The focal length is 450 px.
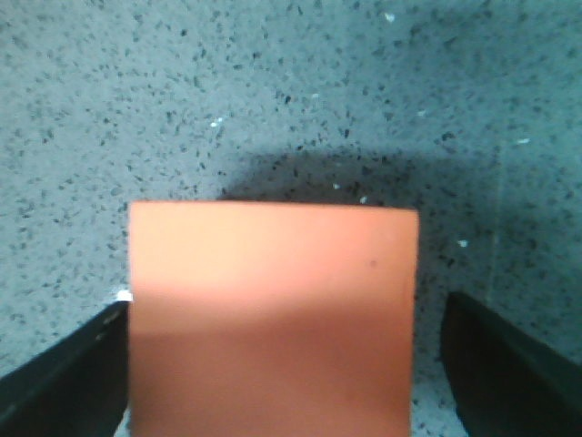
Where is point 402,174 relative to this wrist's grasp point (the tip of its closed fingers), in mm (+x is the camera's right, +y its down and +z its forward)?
(35, -43, 31)

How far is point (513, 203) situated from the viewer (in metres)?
0.144

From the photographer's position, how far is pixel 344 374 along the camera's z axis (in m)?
0.092

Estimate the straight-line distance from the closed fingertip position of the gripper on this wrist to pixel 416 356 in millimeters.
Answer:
53

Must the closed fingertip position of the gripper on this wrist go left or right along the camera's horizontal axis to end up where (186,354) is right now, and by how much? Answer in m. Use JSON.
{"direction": "left", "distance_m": 0.024}

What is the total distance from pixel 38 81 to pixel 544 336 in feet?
0.630

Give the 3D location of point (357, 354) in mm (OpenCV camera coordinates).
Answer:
(14, 30, 92)

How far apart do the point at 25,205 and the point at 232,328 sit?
111 mm

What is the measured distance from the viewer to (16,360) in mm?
165

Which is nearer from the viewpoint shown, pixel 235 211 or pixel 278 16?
pixel 235 211

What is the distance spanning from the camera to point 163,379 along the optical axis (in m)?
0.096

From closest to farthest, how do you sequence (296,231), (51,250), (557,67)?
(296,231) → (557,67) → (51,250)

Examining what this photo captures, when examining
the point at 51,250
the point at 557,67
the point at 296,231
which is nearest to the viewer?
the point at 296,231

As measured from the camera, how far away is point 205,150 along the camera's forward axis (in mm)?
156

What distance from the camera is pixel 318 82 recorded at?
15.1cm

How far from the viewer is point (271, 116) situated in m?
0.153

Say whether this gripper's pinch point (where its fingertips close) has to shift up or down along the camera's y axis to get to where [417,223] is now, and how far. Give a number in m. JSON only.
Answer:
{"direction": "up", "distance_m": 0.029}

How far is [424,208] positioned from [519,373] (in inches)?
2.85

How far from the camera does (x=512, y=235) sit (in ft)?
0.473

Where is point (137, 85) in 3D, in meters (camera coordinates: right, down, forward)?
(-0.053, -0.043, 0.158)

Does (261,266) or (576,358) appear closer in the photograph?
(261,266)

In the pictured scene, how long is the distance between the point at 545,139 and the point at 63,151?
0.534 feet

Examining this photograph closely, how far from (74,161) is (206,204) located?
9.0cm

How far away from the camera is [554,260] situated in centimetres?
14.3

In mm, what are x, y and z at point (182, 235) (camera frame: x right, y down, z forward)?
(-22, 6, 95)

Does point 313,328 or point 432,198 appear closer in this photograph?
point 313,328

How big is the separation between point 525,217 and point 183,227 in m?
0.109
